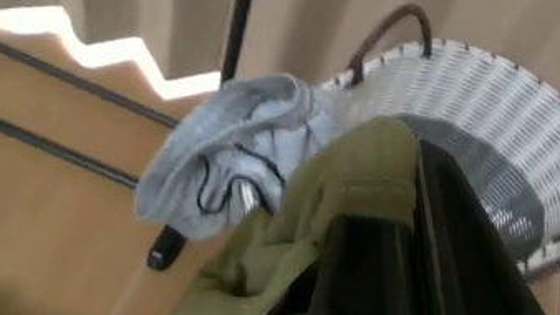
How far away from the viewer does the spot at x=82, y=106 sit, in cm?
Estimated at 102.6 cm.
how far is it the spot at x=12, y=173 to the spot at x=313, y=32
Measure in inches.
Just about 21.5 in.
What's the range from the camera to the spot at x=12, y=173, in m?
0.931 m from the camera.
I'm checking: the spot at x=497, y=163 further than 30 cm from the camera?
Yes.
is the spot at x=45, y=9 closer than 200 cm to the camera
Yes.
